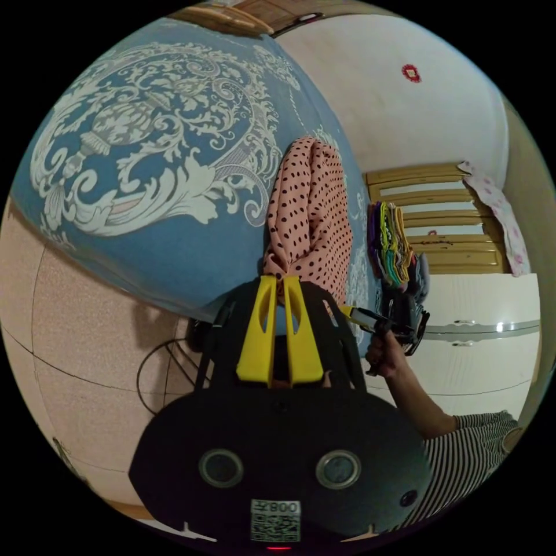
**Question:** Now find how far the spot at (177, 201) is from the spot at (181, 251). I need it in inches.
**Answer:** ~1.8in.

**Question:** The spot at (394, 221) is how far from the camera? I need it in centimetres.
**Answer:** ~78.4cm.

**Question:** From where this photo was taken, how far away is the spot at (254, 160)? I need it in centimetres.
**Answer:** ~19.7cm.

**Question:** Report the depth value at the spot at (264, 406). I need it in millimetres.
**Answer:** ~47mm.

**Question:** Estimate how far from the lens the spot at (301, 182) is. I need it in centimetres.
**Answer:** ~24.2cm.

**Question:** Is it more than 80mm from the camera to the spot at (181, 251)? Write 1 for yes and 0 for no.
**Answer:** 1

